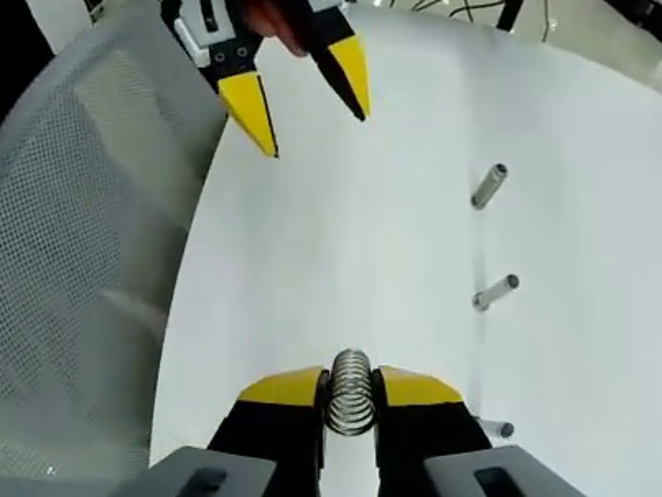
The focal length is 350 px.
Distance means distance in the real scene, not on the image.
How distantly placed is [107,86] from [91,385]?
274 mm

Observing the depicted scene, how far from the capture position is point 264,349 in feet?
0.850

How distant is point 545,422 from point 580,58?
2.046ft

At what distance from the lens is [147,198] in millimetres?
310

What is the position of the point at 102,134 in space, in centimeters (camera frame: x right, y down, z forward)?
(-20.2, -9.5, 24.6)

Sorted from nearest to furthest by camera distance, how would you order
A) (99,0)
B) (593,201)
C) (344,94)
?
(344,94) < (593,201) < (99,0)

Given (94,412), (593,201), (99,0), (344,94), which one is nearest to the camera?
(344,94)

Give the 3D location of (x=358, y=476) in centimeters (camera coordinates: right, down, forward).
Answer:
(1.8, 17.2, 22.1)

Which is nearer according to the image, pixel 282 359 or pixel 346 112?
pixel 282 359

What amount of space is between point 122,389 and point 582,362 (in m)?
0.458

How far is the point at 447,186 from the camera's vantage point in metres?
0.323

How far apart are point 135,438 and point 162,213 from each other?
10.04 inches

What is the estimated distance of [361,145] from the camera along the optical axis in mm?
339

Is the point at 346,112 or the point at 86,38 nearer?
the point at 86,38

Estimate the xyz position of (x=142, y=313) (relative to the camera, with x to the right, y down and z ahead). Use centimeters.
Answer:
(-20.5, 7.4, 33.7)

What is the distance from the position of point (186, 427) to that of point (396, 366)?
17.1 centimetres

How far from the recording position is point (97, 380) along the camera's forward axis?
0.266m

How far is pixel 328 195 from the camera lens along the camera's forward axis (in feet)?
1.033

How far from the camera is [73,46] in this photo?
7.37 inches

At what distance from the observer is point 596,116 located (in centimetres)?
39.2

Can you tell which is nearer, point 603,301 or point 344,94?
point 344,94

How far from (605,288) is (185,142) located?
0.467 meters

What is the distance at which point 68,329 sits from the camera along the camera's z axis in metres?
0.237
